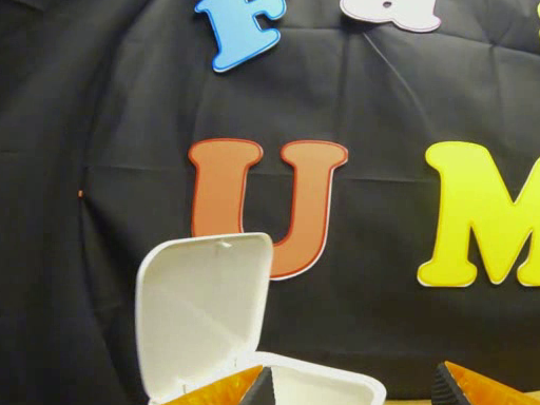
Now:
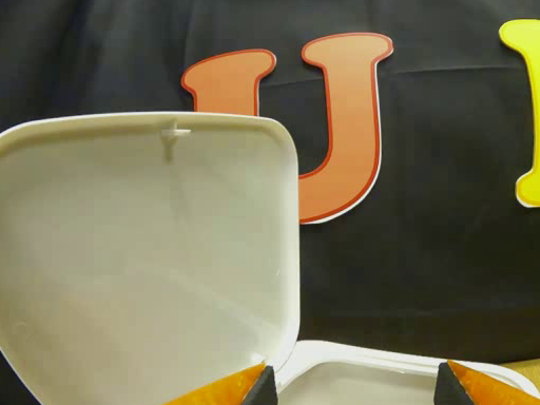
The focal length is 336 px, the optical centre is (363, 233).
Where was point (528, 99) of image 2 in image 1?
[437, 207]
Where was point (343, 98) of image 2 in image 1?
[305, 193]
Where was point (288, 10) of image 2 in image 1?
[278, 106]
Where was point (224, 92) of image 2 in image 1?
[220, 171]
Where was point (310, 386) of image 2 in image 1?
hidden
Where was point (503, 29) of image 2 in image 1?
[429, 150]
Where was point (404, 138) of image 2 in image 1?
[342, 228]
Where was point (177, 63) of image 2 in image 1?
[187, 134]
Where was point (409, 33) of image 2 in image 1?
[362, 145]
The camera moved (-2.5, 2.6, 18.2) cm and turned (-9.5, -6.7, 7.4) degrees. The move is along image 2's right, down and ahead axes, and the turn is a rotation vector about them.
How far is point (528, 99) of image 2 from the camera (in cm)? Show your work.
Same point in image 1: (437, 207)
Lens distortion: too large to triangulate
Depth: about 35.9 cm
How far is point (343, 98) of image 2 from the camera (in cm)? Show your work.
Same point in image 1: (305, 193)
Lens distortion: too large to triangulate
Depth: about 39.2 cm
